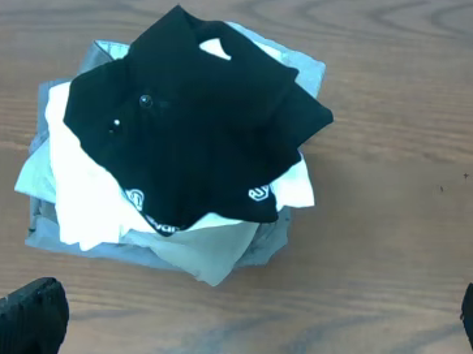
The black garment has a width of 19.2 cm.
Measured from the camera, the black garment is 37.0 cm away.
